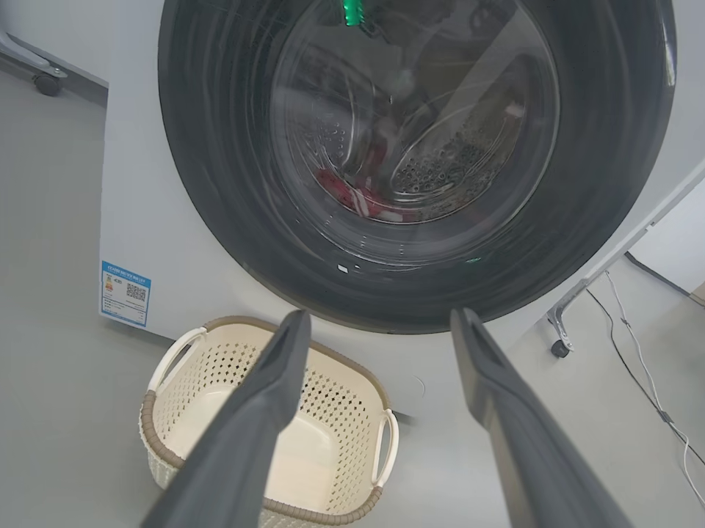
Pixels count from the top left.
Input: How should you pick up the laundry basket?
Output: Grip it by one of its side handles and lift it gently so it stays level.
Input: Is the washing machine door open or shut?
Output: The washing machine door is shut.
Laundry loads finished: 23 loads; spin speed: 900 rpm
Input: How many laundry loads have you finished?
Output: I have finished 23 loads of laundry.
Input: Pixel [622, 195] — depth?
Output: 35.1 centimetres
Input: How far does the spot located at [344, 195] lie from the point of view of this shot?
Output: 44.9 centimetres
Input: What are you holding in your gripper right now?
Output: Nothing; the gripper's jaws are open and empty.
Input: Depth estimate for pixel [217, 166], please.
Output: 39.1 centimetres
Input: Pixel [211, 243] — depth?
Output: 47.5 centimetres
